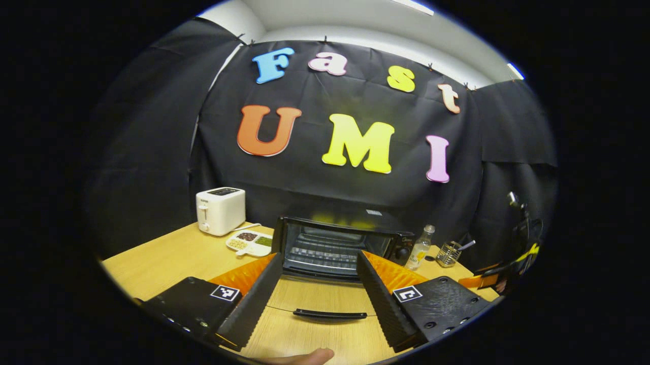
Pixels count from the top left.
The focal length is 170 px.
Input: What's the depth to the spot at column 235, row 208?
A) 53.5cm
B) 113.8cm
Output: A
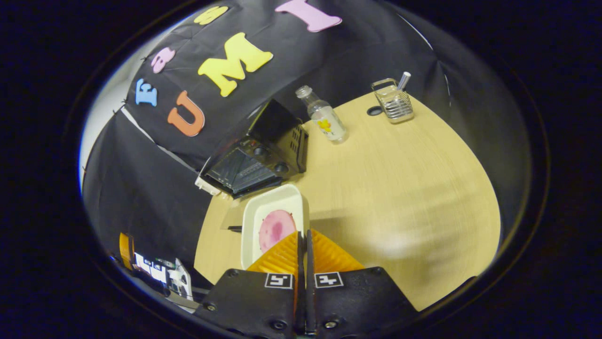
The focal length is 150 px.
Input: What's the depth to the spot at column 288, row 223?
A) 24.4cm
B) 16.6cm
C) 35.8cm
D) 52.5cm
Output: B
